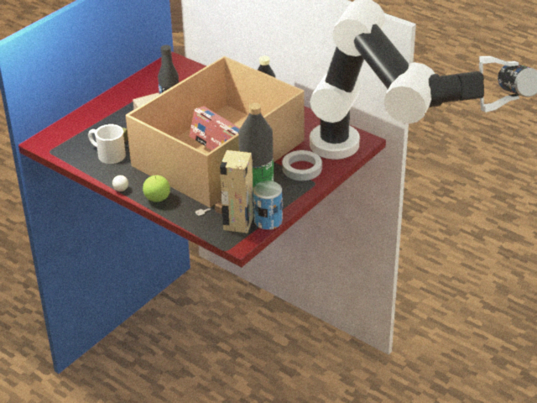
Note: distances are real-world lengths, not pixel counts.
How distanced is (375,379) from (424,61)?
2.076 metres

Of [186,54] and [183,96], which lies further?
[186,54]

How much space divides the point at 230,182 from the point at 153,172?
356 mm

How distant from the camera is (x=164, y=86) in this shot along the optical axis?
3265 millimetres

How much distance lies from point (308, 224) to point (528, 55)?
211.6cm

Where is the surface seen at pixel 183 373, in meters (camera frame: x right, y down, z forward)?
(-0.289, 0.583, 3.822)

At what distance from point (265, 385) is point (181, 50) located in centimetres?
152.7

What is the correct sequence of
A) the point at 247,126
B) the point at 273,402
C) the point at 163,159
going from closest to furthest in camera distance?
1. the point at 247,126
2. the point at 163,159
3. the point at 273,402

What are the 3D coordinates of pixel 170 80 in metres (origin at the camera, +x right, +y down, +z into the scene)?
(-0.282, -0.350, 3.250)

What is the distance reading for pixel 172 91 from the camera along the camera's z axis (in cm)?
316.3

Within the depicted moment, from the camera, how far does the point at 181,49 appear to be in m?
4.615

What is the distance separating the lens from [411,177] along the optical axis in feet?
15.311

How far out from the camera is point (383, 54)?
284.5 cm

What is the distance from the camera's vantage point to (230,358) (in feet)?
12.710

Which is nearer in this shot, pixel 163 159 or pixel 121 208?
pixel 163 159

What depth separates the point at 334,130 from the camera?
3140 mm

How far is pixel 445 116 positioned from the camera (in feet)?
16.466
